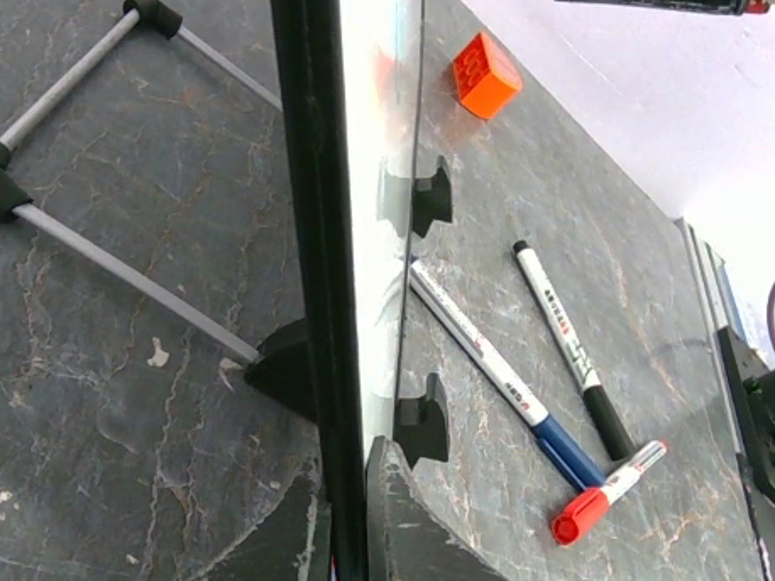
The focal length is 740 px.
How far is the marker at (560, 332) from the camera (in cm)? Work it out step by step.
Physical span ≈ 13.7 cm
Edge pixels: (515, 244), (626, 458)
Span in pixels = √((626 - 515)² + (458 - 244)²) = 241 px
Depth = focal length × physical span / span in pixels = 740 × 13.7 / 241 = 42.1 cm
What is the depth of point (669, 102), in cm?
73.5
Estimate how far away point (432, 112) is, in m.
0.473
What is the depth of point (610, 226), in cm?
60.4
